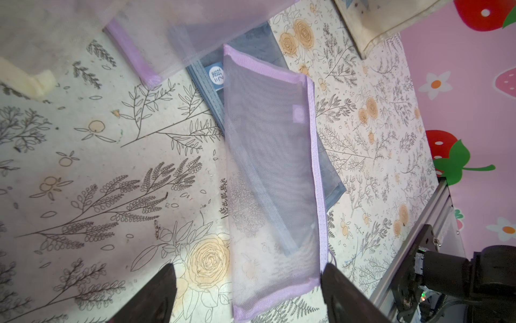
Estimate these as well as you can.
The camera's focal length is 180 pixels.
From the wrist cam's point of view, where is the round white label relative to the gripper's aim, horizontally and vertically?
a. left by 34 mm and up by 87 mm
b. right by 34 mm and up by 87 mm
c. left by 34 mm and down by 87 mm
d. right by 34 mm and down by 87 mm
a.
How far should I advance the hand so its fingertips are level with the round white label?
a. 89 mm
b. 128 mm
b.
